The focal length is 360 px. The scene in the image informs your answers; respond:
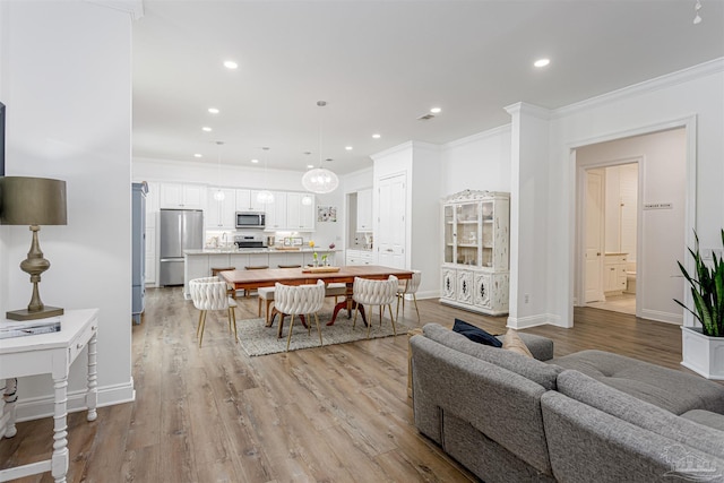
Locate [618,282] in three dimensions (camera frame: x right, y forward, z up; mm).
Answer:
(5329, 7398, -847)

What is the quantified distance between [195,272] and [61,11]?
16.7 ft

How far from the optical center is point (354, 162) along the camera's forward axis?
27.5 feet

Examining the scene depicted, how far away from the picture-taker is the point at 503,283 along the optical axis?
17.7 ft

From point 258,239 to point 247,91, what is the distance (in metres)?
5.36

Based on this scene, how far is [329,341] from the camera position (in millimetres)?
4152

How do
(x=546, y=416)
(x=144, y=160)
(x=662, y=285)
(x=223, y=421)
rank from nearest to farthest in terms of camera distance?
(x=546, y=416)
(x=223, y=421)
(x=662, y=285)
(x=144, y=160)

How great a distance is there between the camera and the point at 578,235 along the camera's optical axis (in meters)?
6.30

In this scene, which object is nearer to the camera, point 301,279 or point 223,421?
point 223,421

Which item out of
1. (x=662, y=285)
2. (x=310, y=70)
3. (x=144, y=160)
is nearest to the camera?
(x=310, y=70)

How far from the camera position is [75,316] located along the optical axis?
2223mm

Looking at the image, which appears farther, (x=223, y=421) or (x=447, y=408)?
(x=223, y=421)

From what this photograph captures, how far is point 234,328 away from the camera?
430cm

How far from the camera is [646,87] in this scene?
396cm

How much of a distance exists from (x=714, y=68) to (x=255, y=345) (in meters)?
5.47

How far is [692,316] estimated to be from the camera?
3650 mm

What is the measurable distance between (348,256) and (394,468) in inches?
302

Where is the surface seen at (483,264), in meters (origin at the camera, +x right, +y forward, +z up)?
(1.90, 5.55, -0.35)

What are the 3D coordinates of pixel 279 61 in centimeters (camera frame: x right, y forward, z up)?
(-80, 348, 176)

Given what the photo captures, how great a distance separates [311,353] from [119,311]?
1829 millimetres

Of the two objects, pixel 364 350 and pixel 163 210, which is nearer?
pixel 364 350

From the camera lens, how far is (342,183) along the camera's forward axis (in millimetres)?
10203

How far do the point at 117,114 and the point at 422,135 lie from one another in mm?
4635
